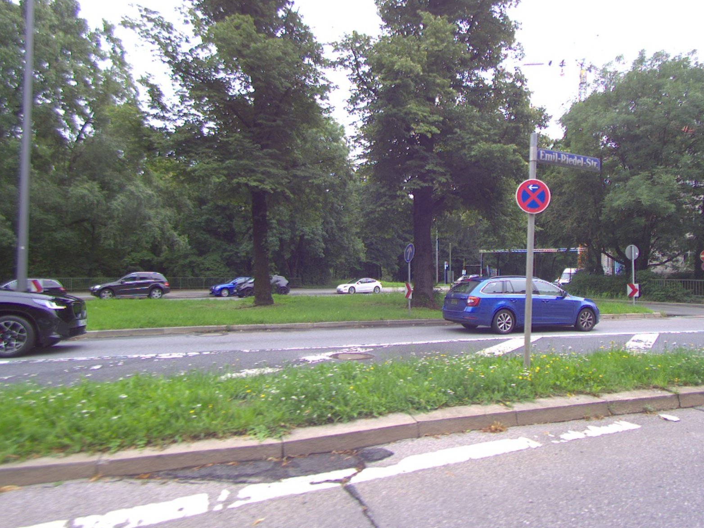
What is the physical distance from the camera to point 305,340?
30.8ft

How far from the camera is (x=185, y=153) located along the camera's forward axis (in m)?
16.4

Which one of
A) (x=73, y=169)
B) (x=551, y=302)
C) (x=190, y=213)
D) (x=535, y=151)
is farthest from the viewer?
(x=190, y=213)

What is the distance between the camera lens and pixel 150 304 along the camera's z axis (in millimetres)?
16307

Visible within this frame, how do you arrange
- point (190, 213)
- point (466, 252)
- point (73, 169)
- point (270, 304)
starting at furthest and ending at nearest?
point (466, 252)
point (190, 213)
point (73, 169)
point (270, 304)

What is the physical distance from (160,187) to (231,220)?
662 centimetres

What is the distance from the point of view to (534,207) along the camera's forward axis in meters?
5.34

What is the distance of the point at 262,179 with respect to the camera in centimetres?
1774

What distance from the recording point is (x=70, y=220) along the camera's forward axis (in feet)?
125

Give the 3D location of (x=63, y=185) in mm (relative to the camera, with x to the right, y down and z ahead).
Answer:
(-23147, -6071, 37171)

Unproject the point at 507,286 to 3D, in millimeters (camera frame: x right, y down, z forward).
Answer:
(4190, 574, 11671)

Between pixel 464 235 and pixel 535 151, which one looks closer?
pixel 535 151

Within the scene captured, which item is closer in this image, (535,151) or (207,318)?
(535,151)

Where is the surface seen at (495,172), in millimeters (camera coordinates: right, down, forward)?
(5503, -3343, 16636)

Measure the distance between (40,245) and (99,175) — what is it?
6555 mm

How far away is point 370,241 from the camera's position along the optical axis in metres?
79.6

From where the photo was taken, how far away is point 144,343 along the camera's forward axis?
29.9 feet

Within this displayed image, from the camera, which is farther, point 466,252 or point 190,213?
point 466,252

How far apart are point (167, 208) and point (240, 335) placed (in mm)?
33260

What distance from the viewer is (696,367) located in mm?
5324

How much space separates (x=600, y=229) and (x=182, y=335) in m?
29.6

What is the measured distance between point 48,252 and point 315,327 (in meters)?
32.7

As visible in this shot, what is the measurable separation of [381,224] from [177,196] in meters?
30.1
